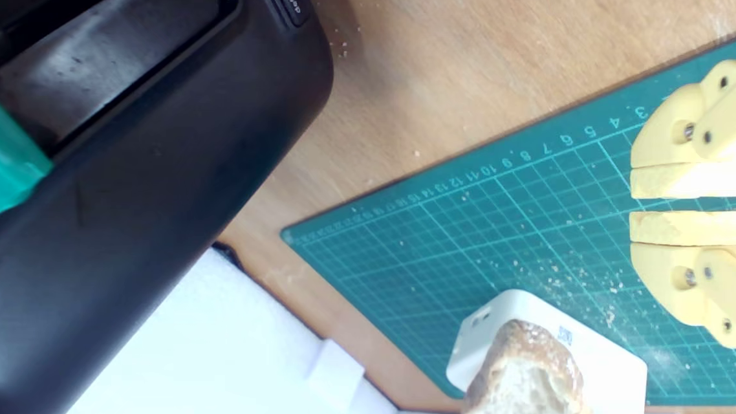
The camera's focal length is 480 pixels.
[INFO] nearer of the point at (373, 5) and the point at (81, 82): the point at (81, 82)
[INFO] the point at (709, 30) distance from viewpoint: 22.9 centimeters
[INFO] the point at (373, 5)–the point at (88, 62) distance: 17.8 centimeters
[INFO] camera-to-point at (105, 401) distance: 48.3 centimeters
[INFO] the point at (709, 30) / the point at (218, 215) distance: 24.9 centimeters
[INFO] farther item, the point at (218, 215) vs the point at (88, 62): the point at (218, 215)
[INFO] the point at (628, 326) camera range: 38.6 centimeters
